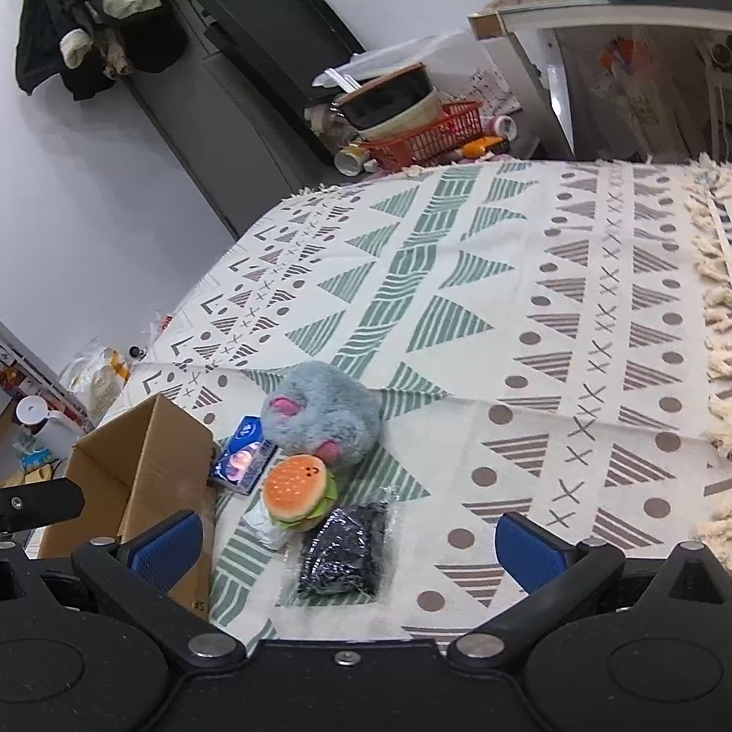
Find which of the burger plush at pixel (298, 487) and the cloth at pixel (522, 313) lies farther from the camera.
A: the burger plush
B: the cloth
B: the cloth
The cardboard box or the blue tissue pack: which one is nearer the camera?
A: the cardboard box
B: the blue tissue pack
A: the cardboard box
Grasp planning: width of the burger plush at pixel (298, 487)?
A: 0.049 metres
B: 0.088 metres
C: 0.277 metres
D: 0.156 metres
A: 0.049 metres
what is distance between the blue tissue pack at pixel (243, 457) and the grey plush at pixel (319, 412)
A: 0.212 metres
B: 0.403 metres
C: 0.111 metres
C: 0.111 metres
Camera-to-grey plush at pixel (319, 412) range?
A: 1.199 metres
B: 2.294 metres
C: 0.328 metres
D: 0.627 metres
C: 0.328 metres
Distance between the cloth at pixel (522, 313) and the cardboard box at pixel (142, 468) please
A: 0.344 metres
B: 0.193 metres
C: 0.613 metres
A: 0.344 metres
